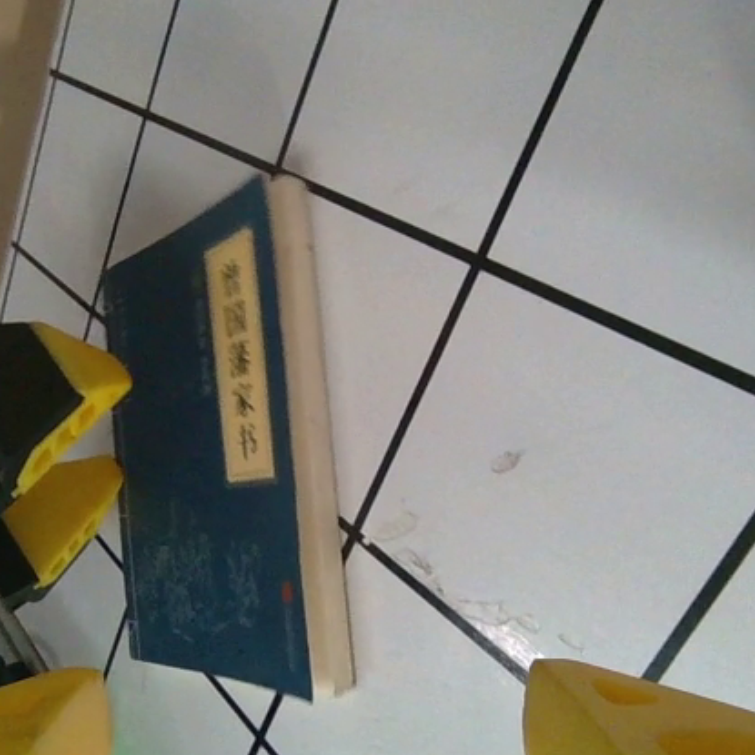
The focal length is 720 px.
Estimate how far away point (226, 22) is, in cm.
29.6
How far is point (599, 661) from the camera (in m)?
0.193
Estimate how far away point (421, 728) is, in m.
0.234
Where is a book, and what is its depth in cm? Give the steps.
Position in the image: (233, 566)
Edges: (199, 215), (244, 681)
Size in pixels = √((244 - 199)² + (681 - 215)²) = 468 px
Physical size ≈ 18.7 cm
Distance = focal length × physical size / size in pixels = 720 × 18.7 / 468 = 28.8 cm
